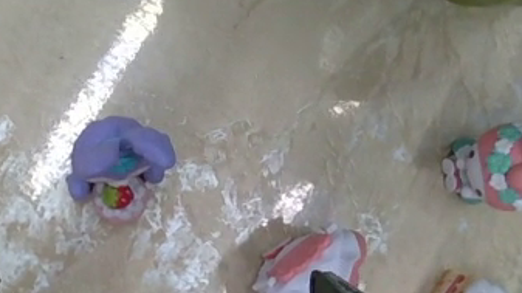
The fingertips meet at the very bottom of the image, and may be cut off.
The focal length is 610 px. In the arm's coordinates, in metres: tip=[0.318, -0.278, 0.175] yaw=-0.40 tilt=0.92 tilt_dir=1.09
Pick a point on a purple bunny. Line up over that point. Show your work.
Purple bunny: at (118, 166)
Where the gripper would land: (130, 255)
Error right in the picture ~ -0.007 m
Error up in the picture ~ 0.038 m
Picture right, in the arm's axes = (cos(yaw), sin(yaw)) = (cos(-0.40), sin(-0.40)) = (0.921, -0.389)
Picture up, in the arm's axes = (-sin(yaw), cos(yaw)) = (0.389, 0.921)
Move = error right * picture right + error up * picture up = -0.007 * (0.921, -0.389) + 0.038 * (0.389, 0.921) = (0.008, 0.038) m
Goal = tip + move = (0.318, -0.278) + (0.008, 0.038) = (0.326, -0.240) m
Length of the move = sqrt(0.008**2 + 0.038**2) = 0.039 m
Lined up before moving (within 0.02 m)? 0.039 >= 0.02, so no
